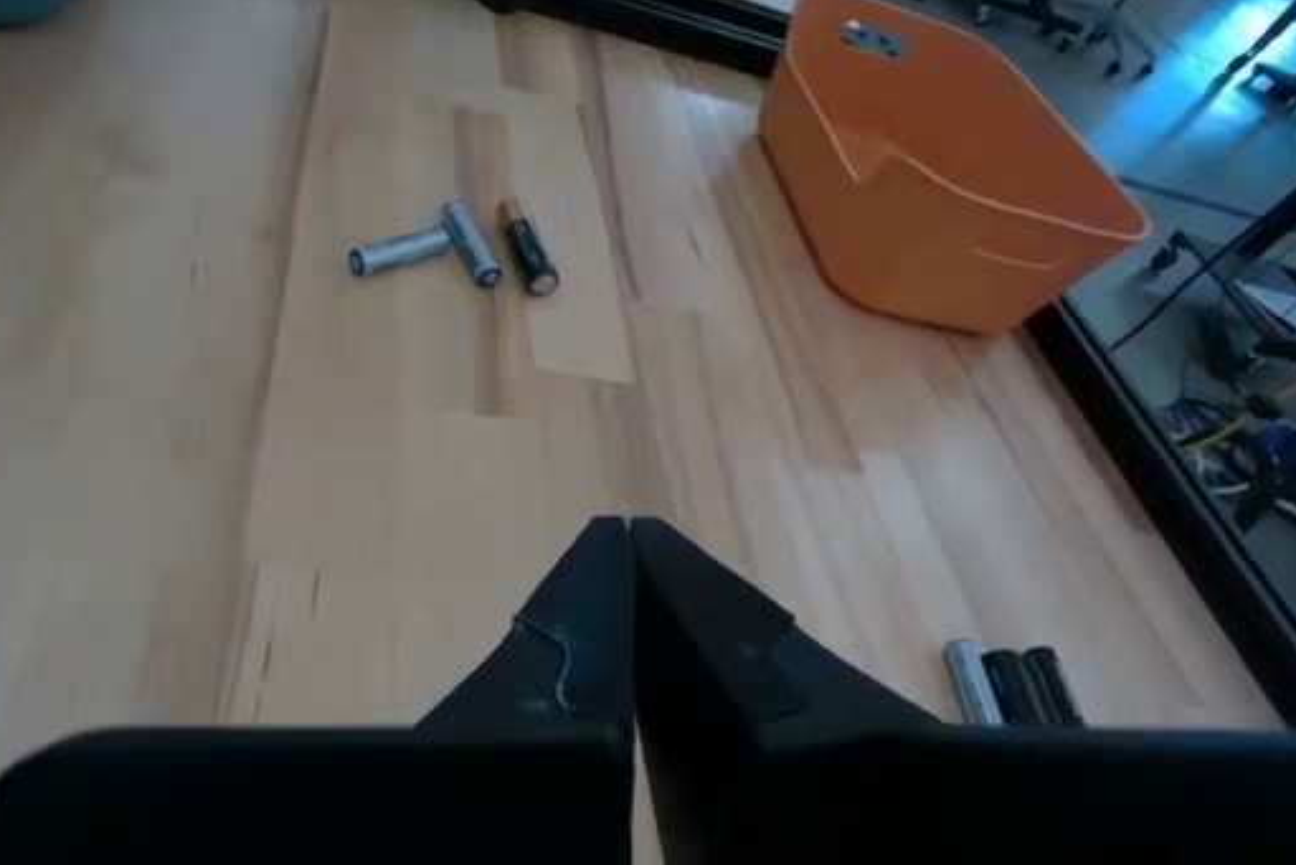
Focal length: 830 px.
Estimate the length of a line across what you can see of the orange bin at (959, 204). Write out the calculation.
True span ≈ 20.4 cm
Opposite edges: (791, 21), (1038, 307)
Apparent span = sqrt((1038 - 791)^2 + (307 - 21)^2) = 378 px
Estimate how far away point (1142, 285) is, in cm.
256.8
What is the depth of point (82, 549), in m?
0.215
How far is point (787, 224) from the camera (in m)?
0.437
